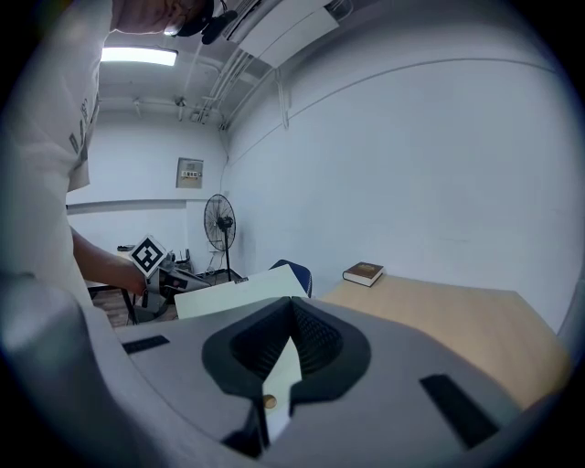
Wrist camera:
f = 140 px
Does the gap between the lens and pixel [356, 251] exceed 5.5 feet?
No.
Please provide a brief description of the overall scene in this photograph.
The photograph shows a plain indoor room with white walls and exposed pipes near the ceiling, seen through a wide-angle lens above a dark gripper. A person in a white top stands at the left, with one hand by a device bearing a black-and-white square marker. Tables, a dark blue chair and a standing fan are also visible.
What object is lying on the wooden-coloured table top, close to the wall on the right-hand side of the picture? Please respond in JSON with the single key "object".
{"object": "book"}
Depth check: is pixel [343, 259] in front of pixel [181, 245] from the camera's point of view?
Yes.
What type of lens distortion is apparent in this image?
Wide-angle, fisheye-style distortion with dark corners.
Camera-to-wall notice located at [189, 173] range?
6.6 feet.
